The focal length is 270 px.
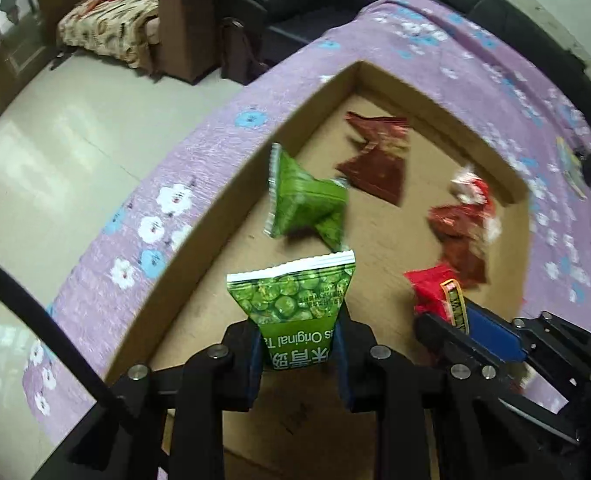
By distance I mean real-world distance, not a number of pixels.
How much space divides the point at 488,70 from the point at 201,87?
1.274 meters

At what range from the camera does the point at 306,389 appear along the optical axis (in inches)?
5.48

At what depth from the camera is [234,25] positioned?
0.861 metres

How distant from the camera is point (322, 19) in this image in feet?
2.795

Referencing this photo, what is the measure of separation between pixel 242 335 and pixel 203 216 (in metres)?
0.064

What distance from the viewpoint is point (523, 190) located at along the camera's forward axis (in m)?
0.179

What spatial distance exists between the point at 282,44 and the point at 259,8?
188 millimetres

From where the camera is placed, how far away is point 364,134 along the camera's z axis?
0.164m

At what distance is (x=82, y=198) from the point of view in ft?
3.014

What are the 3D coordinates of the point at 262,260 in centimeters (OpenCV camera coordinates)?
(-1.9, 1.2, 15.8)

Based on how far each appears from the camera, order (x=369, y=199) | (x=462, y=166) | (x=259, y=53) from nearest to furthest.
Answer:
1. (x=369, y=199)
2. (x=462, y=166)
3. (x=259, y=53)

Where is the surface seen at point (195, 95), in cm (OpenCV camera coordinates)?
(-50.2, -72.0, 113.1)

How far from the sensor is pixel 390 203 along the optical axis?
182mm

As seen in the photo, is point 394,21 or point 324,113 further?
point 394,21

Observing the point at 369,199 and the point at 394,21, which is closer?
the point at 369,199

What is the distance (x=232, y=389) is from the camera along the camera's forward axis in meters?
0.068

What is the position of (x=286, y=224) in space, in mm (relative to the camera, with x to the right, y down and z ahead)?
(-5, -8, 141)

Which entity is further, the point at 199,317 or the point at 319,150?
the point at 319,150

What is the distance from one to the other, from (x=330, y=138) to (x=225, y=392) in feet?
0.596

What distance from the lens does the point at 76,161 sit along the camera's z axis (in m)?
0.970

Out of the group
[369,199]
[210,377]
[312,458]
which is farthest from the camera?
[369,199]

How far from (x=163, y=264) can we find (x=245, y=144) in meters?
0.099
